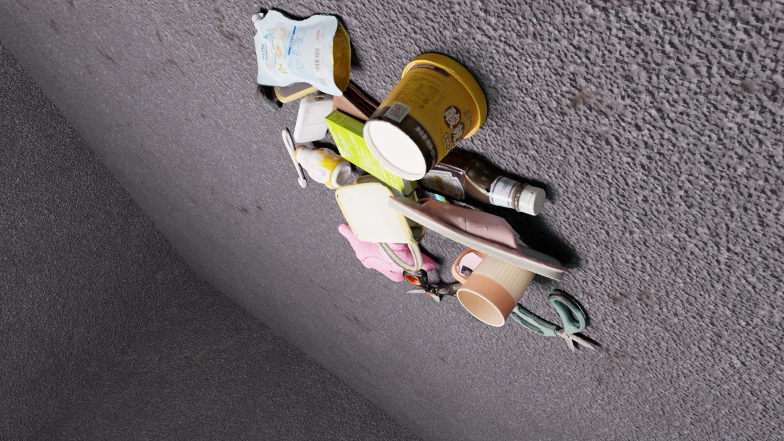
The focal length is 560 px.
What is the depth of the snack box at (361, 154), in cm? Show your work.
Edges: (331, 111), (406, 196)
Physical size across the line of sight ~ 16.6 cm
Size in pixels = sqrt((406 - 331)**2 + (196 - 111)**2) = 113 px
Depth = focal length * physical size / size in pixels = 560 * 16.6 / 113 = 82.3 cm
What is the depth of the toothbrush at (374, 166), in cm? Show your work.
Edges: (331, 135), (413, 188)
Physical size across the line of sight ~ 15.8 cm
Size in pixels = sqrt((413 - 331)**2 + (188 - 135)**2) = 98 px
Depth = focal length * physical size / size in pixels = 560 * 15.8 / 98 = 90.3 cm
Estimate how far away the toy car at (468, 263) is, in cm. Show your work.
Edges: (476, 250), (454, 278)
Physical size across the line of sight ~ 6.2 cm
Size in pixels = sqrt((476 - 454)**2 + (278 - 250)**2) = 36 px
Depth = focal length * physical size / size in pixels = 560 * 6.2 / 36 = 96.4 cm
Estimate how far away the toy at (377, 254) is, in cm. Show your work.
Edges: (341, 223), (434, 269)
Physical size across the line of sight ~ 20.6 cm
Size in pixels = sqrt((434 - 341)**2 + (269 - 223)**2) = 104 px
Depth = focal length * physical size / size in pixels = 560 * 20.6 / 104 = 110.9 cm
